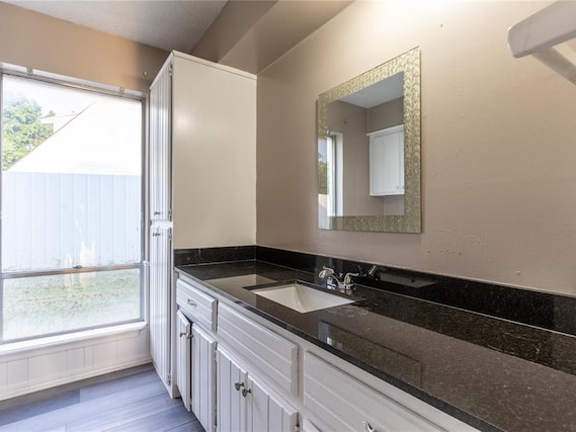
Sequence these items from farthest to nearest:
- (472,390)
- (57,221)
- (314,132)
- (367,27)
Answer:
(57,221) > (314,132) > (367,27) > (472,390)

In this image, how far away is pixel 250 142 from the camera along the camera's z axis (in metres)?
2.28

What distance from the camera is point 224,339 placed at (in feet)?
4.46

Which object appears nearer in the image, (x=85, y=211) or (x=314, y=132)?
(x=314, y=132)

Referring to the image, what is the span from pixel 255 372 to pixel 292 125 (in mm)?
1411

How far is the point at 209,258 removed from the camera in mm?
2074

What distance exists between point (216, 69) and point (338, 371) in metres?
2.02

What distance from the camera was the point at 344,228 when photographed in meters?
1.58

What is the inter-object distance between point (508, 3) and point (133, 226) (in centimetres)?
264

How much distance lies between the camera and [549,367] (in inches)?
27.2

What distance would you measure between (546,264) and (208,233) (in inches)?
68.2

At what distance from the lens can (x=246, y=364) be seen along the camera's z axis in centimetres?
120

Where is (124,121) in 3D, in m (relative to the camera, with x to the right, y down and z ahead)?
(-1.37, -0.78, 2.52)

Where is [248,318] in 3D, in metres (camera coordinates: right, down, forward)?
(-0.15, 0.39, 1.18)

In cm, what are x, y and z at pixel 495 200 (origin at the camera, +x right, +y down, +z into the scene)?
(67, -5, 104)

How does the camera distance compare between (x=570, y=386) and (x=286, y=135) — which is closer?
(x=570, y=386)

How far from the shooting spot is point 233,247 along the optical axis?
86.6 inches

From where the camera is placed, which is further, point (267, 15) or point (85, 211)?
point (85, 211)

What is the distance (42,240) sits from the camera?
86.9 inches

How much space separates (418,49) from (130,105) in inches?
89.0

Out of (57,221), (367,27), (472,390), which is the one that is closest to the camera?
(472,390)

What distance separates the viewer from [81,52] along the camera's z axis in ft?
7.40

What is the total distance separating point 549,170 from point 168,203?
1.88 meters
